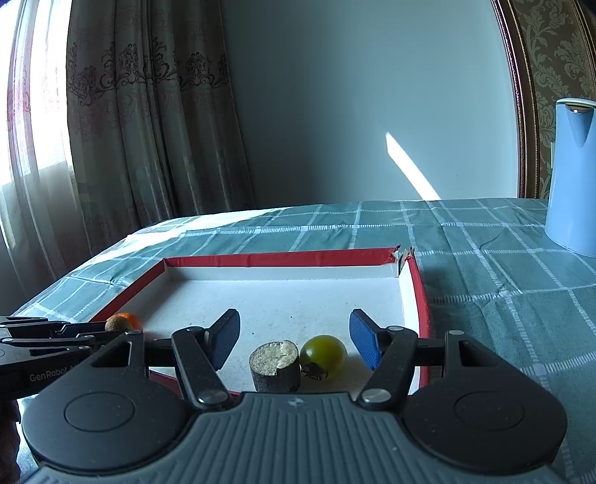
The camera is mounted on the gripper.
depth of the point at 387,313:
244 mm
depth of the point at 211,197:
1238 mm
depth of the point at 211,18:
1011 mm
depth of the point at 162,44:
804 mm
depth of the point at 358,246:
393 mm
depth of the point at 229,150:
1295 mm
